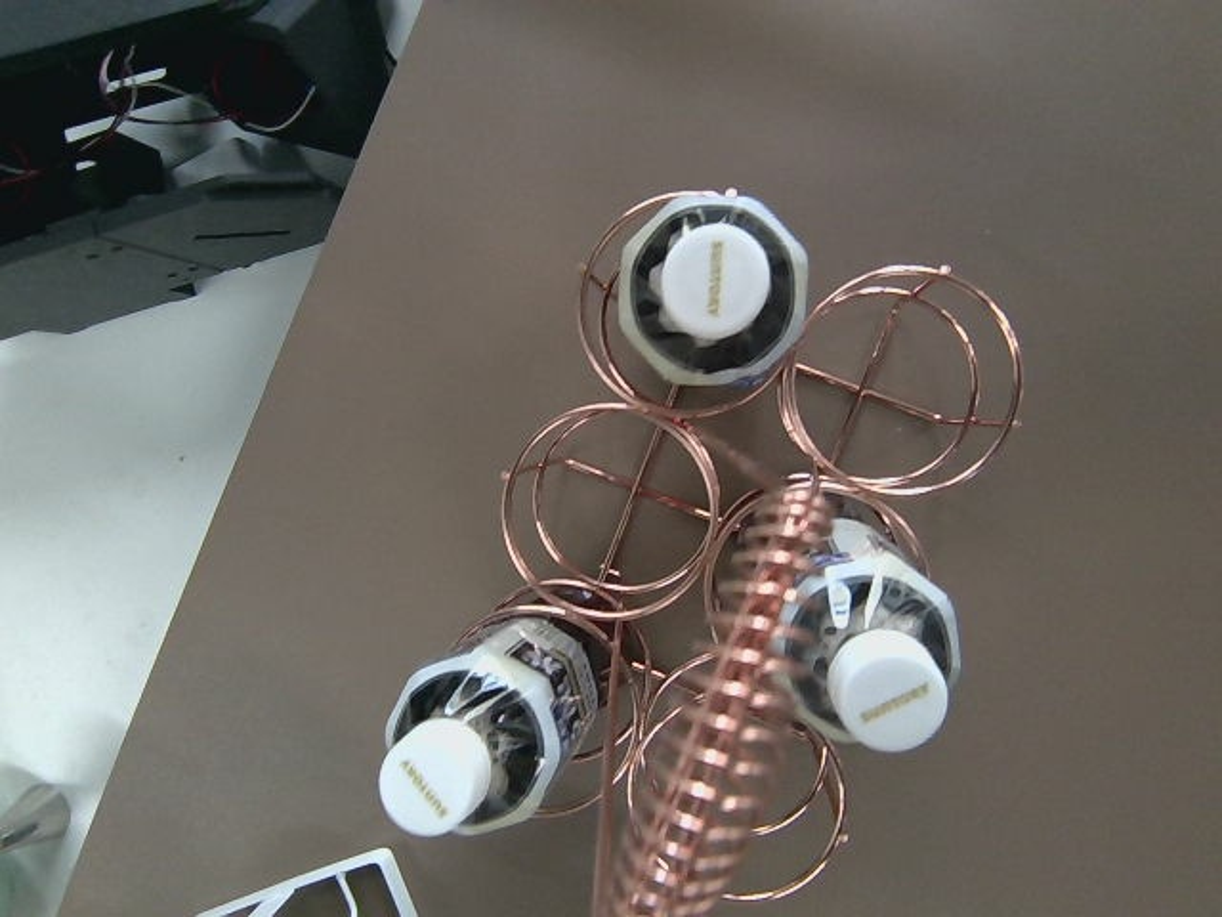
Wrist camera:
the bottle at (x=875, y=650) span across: 56 mm
